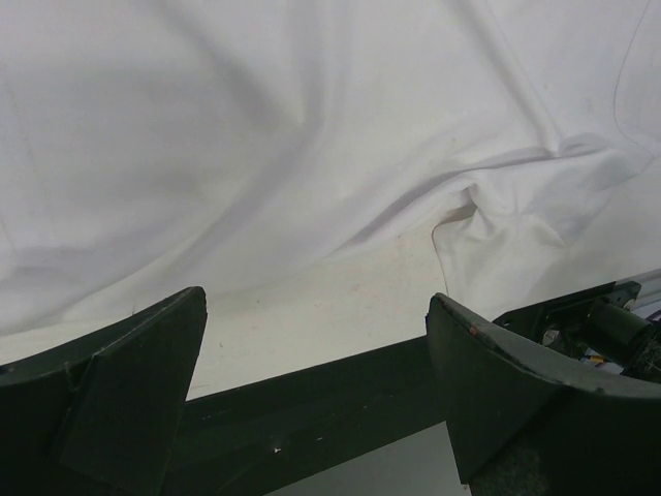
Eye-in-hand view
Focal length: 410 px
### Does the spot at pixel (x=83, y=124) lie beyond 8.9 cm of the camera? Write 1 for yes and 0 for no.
1

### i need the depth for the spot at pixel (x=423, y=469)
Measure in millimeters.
463 mm

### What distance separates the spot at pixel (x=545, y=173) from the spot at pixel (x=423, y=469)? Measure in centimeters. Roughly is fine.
35 cm

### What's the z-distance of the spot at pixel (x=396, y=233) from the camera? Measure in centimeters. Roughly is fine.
31 cm

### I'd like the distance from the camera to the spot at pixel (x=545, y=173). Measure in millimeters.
354 mm

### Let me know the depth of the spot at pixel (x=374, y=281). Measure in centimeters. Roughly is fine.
32 cm

